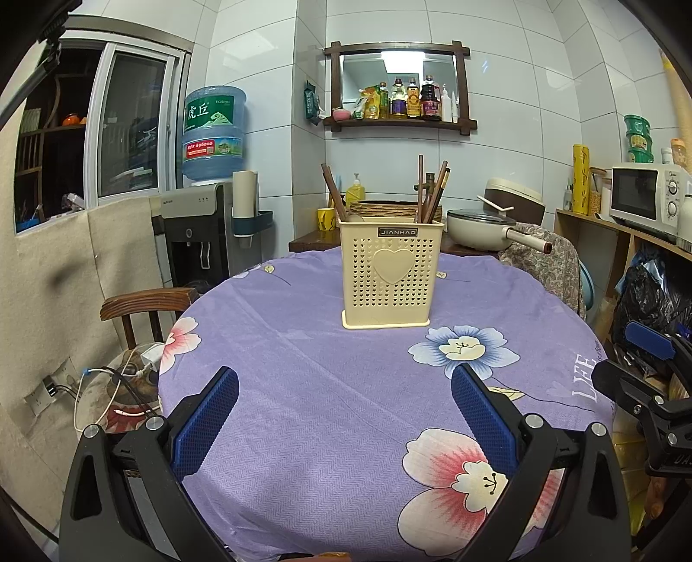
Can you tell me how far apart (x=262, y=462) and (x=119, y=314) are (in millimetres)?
523

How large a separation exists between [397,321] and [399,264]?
0.089 metres

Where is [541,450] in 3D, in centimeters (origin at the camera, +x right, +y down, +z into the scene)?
(5.3, 4.3, 4.7)

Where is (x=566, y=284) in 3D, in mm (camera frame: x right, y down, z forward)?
(857, -25, 764)

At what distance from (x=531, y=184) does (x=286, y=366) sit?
144.9cm

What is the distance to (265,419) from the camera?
0.221 metres

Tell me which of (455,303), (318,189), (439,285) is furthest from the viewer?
(318,189)

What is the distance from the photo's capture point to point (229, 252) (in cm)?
89.8

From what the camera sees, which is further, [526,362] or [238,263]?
[238,263]

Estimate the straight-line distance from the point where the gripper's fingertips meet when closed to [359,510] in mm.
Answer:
121

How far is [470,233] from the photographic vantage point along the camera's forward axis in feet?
2.758

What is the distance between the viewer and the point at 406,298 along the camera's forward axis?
373mm

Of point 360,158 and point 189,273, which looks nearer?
point 189,273

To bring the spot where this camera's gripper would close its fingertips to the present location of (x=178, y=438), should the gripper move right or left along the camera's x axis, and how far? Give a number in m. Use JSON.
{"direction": "left", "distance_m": 0.051}

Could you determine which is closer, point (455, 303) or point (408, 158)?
point (455, 303)

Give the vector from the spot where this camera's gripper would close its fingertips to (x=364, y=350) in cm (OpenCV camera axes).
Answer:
(2.5, 4.2, 20.6)

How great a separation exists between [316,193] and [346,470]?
4.053 ft

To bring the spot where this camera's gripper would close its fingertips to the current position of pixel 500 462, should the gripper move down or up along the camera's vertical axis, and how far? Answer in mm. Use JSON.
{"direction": "down", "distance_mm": 19}

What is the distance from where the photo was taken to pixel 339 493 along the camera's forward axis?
6.06 inches

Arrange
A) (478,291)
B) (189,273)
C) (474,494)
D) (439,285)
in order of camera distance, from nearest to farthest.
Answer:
(474,494), (478,291), (439,285), (189,273)

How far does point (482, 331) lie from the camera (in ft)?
1.180

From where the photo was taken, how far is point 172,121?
811 millimetres

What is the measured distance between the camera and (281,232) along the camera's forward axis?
1078mm

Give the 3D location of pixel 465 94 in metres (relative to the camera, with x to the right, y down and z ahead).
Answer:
(0.603, -0.990, 0.959)

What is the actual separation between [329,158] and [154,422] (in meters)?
1.443

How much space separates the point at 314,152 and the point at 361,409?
3.942 feet

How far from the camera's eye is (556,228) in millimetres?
1075
